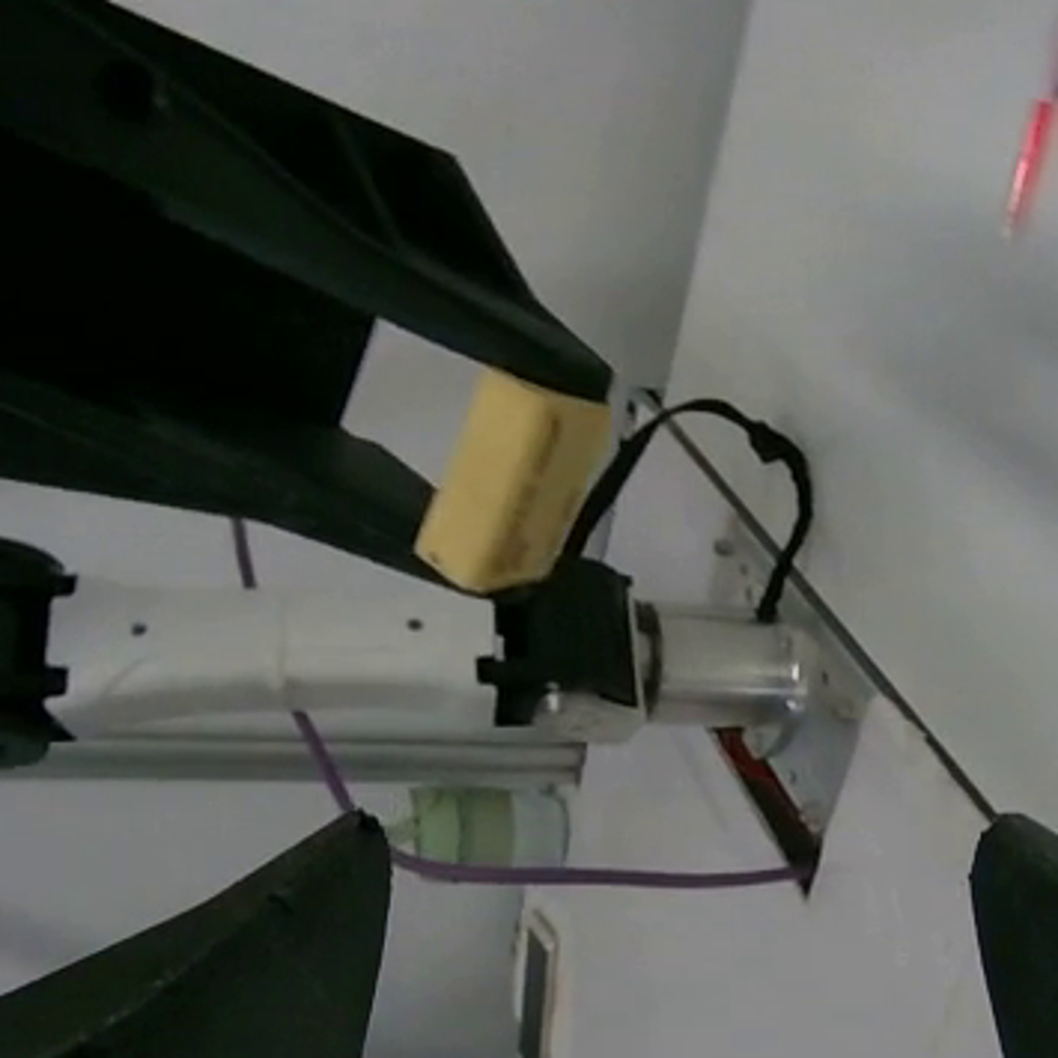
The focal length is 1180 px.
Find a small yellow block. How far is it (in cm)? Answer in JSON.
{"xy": [534, 445], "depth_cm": 17.2}
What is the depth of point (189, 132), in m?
0.173
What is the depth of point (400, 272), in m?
0.176
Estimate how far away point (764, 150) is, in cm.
70.2
